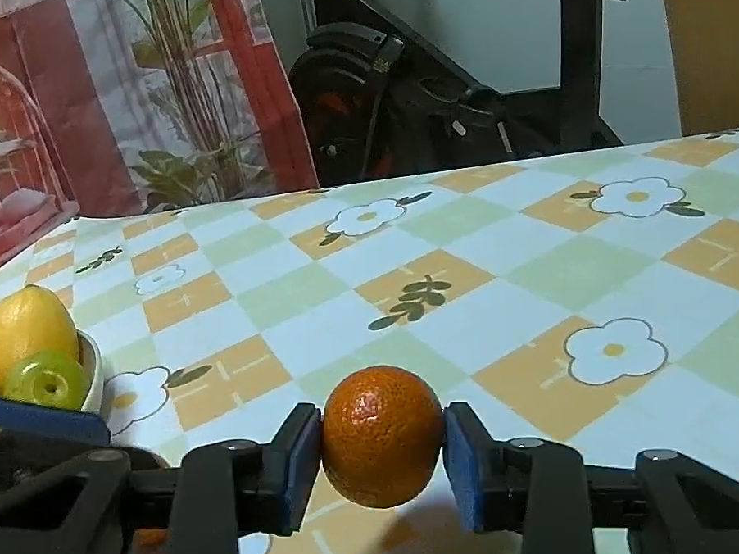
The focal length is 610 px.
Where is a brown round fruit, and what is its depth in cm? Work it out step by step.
Pixel: (383, 427)
Edges: (382, 365), (382, 507)
Size in pixels = 507 - 365 = 142 px
True size ≈ 3.4 cm
Depth = focal length · true size / size in pixels = 610 · 3.4 / 142 = 14.6 cm
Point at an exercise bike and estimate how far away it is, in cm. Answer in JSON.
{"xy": [388, 105], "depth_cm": 120.9}
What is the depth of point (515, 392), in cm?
22.2
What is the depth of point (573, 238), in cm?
31.2
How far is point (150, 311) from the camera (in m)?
0.382
